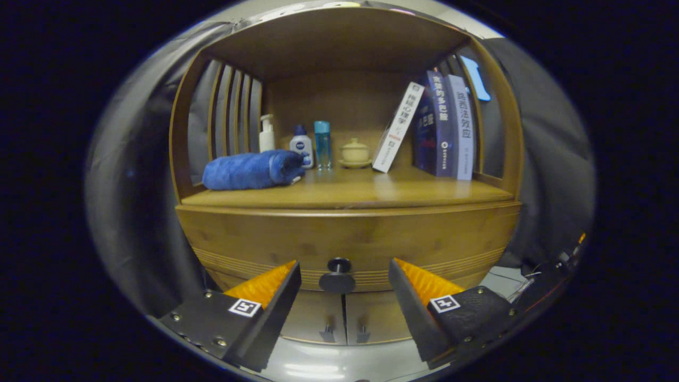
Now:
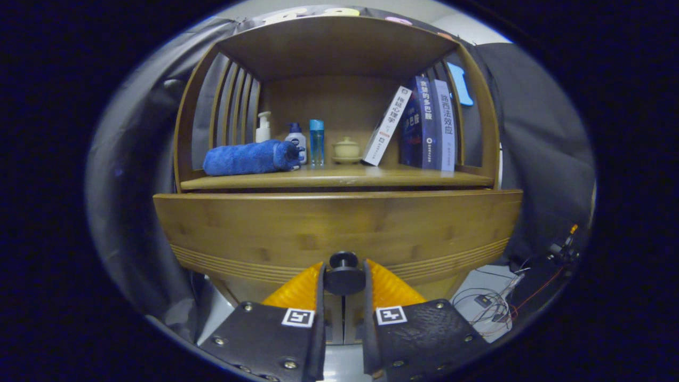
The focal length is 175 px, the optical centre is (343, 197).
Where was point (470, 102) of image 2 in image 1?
[487, 97]
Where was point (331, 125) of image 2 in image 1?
[339, 124]
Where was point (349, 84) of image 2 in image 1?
[356, 79]
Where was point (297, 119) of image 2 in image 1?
[303, 120]
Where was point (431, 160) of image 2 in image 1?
[447, 167]
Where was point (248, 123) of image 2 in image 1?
[251, 126]
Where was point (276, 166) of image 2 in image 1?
[273, 181]
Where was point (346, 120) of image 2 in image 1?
[355, 119]
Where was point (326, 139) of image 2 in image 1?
[333, 141]
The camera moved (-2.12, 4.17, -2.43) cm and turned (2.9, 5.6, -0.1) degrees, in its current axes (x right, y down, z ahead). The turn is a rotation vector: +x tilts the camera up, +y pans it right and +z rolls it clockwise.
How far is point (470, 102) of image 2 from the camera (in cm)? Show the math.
Same point in image 1: (487, 97)
Lens distortion: too large to triangulate
Depth ≈ 53.1 cm
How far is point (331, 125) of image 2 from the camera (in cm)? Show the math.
Same point in image 1: (339, 124)
Lens distortion: too large to triangulate
Depth ≈ 50.7 cm
